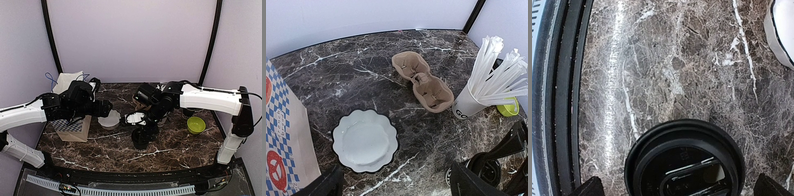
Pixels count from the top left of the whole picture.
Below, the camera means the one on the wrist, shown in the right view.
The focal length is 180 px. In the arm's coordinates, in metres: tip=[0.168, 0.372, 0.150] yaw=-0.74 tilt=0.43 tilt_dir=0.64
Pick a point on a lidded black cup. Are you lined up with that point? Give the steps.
Lidded black cup: at (685, 177)
Spot straight below the gripper: (678, 178)
Gap right in the image ≈ 0.004 m
Gap up in the image ≈ 0.000 m
Image right, in the arm's axes = (cos(yaw), sin(yaw)) = (cos(-0.74), sin(-0.74)) = (0.738, -0.674)
Image up, in the arm's axes = (-sin(yaw), cos(yaw)) = (0.674, 0.738)
Move = gap right × image right + gap up × image up = 0.004 × (0.738, -0.674) + 0.000 × (0.674, 0.738) = (0.003, -0.003) m
New position = tip + move = (0.168, 0.372) + (0.003, -0.003) = (0.171, 0.369) m
Distance to move = √(0.003² + (-0.003)²) = 0.004 m
Lined up (within 0.02 m)? 0.004 < 0.02, so yes
